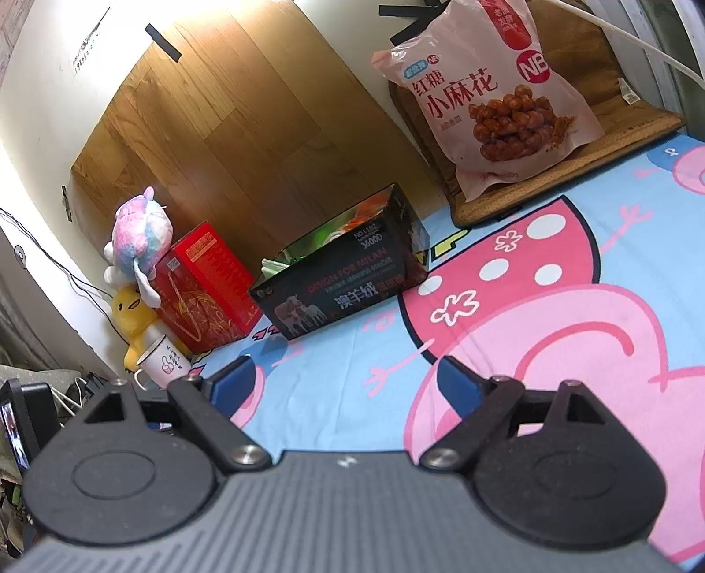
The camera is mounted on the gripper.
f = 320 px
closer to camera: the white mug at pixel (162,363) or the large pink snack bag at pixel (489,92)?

large pink snack bag

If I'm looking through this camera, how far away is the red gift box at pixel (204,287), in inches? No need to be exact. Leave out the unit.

20

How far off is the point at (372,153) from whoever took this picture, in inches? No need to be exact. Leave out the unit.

18

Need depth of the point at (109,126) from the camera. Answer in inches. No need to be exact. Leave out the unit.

19

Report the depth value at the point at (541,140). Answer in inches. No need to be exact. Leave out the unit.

12

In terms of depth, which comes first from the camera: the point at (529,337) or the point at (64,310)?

point at (529,337)

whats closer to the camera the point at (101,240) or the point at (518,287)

point at (518,287)

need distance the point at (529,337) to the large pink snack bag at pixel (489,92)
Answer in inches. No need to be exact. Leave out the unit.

11

